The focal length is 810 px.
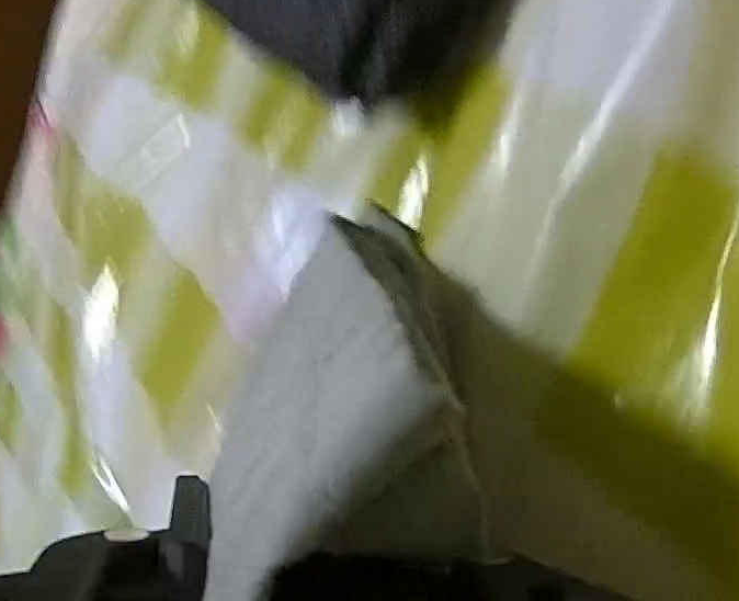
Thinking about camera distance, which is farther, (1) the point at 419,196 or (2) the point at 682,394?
(1) the point at 419,196

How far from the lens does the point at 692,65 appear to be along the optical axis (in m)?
0.122

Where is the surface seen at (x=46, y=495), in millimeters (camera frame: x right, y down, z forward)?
(-189, 117, 451)

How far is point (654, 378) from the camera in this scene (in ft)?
0.401

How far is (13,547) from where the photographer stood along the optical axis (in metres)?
0.518

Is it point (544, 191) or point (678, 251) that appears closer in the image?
point (678, 251)

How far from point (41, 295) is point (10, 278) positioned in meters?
0.320

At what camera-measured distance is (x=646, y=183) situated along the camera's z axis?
129mm

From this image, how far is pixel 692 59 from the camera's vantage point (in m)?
0.122

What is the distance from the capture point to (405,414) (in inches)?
3.20

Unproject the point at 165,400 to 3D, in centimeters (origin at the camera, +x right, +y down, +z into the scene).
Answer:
(-7.8, 3.9, 30.7)

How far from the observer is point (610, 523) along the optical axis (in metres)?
0.122

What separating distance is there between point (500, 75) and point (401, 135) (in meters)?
0.043

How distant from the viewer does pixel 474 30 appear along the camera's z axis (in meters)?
0.182

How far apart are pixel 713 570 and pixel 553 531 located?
0.034 meters

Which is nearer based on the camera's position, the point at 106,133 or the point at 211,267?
the point at 211,267

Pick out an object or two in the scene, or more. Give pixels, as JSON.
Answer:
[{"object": "pants", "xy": [326, 400]}]

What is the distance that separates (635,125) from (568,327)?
0.118ft
